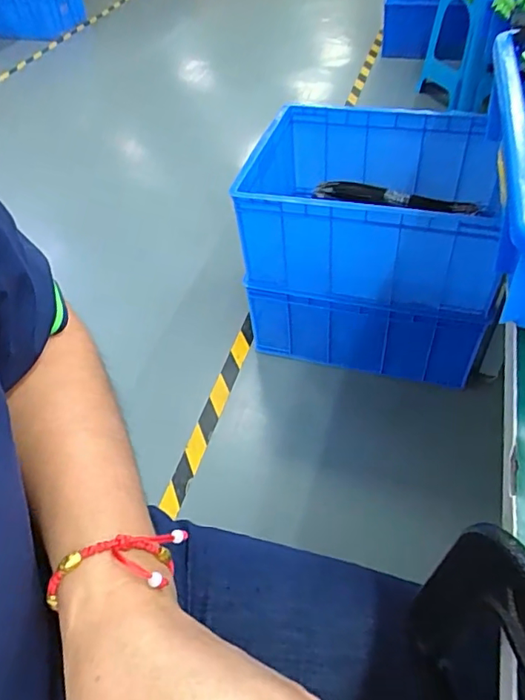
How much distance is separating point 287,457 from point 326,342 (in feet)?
0.96

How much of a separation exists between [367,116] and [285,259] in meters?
0.42

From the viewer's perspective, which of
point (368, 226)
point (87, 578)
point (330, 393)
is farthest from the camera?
point (330, 393)

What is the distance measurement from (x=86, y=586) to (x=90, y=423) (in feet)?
0.31

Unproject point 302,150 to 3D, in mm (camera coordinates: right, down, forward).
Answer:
(102, -512, 1318)

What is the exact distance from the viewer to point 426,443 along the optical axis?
3.216 feet

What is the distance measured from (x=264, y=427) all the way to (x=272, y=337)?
230mm

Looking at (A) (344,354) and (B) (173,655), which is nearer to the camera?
(B) (173,655)

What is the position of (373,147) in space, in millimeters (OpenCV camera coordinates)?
(272, -496, 1260)

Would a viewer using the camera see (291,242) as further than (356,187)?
No

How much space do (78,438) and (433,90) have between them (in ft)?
8.76

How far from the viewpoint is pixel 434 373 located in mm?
1153

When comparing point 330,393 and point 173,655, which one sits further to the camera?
point 330,393

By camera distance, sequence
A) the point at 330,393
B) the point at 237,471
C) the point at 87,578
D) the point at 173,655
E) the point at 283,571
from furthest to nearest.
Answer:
the point at 330,393 → the point at 237,471 → the point at 283,571 → the point at 87,578 → the point at 173,655

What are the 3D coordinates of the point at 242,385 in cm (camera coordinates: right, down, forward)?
(-4.9, 8.9, 126.8)

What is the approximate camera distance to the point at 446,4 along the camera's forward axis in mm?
2153

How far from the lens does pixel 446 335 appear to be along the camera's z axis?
42.42 inches

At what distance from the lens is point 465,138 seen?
1.15 meters

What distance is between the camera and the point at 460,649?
0.28 meters

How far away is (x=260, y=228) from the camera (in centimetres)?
101.4

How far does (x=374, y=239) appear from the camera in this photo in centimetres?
97.0

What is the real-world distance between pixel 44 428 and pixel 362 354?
3.248ft

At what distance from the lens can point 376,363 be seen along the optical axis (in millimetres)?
1190
